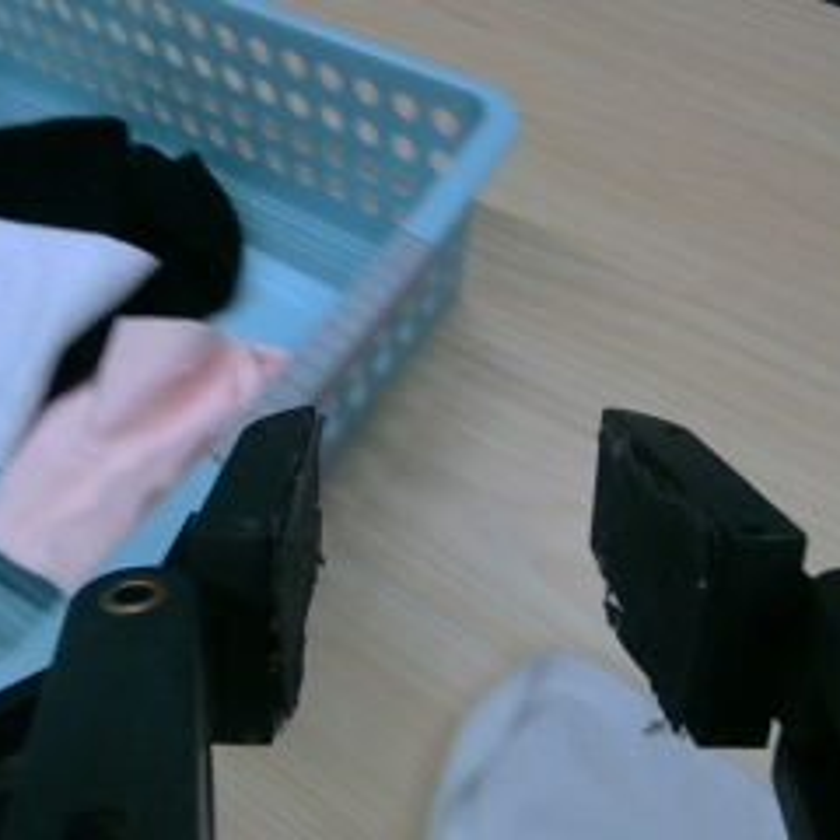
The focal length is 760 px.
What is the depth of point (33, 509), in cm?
22.9
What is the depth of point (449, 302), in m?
0.290
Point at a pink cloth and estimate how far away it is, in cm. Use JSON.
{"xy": [117, 442], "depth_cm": 24.0}
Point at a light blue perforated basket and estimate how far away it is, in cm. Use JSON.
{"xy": [348, 134], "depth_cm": 26.7}
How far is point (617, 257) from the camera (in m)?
0.303
